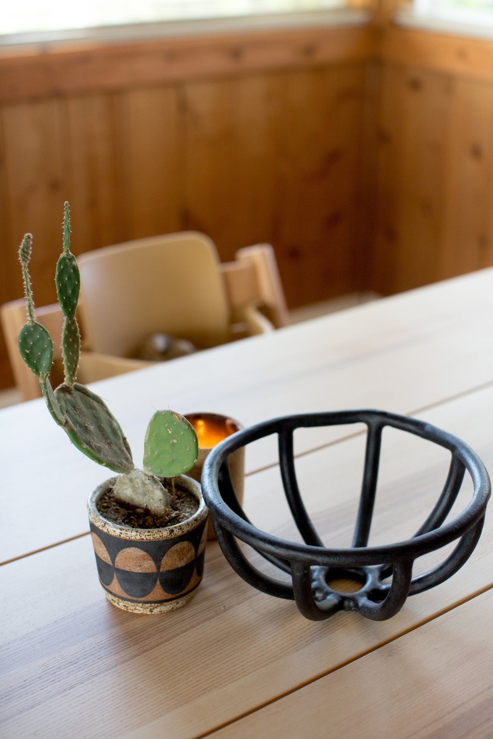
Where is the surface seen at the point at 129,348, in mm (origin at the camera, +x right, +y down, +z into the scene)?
(-227, -41, 1591)

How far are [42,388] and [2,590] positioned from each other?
23 cm

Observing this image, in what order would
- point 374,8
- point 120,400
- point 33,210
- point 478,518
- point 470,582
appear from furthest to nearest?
1. point 374,8
2. point 33,210
3. point 120,400
4. point 470,582
5. point 478,518

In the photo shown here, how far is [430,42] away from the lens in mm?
2797

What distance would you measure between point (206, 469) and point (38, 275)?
2010 millimetres

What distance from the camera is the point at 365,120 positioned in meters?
3.13

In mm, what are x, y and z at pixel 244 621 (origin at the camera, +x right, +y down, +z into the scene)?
(-2, 219, 714)

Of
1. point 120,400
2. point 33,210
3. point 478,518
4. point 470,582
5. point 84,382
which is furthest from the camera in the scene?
point 33,210

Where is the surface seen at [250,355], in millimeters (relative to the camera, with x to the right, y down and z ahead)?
(6, -21, 1240)

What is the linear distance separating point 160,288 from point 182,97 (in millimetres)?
1268

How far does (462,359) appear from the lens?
3.98 ft

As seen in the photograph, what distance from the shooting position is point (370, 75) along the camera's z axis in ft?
10.0

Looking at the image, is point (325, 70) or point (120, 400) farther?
point (325, 70)

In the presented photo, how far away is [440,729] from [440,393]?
57 cm

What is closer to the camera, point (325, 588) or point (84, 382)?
point (325, 588)

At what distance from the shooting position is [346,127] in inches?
121

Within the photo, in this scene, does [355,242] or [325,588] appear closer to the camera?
[325,588]

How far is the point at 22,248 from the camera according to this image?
1.95ft

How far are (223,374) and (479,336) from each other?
1.38 feet

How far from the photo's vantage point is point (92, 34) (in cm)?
244

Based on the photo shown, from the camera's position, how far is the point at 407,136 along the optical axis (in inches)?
119

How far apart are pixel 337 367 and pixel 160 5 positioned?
1828 millimetres

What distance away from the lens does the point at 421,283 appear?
3133mm
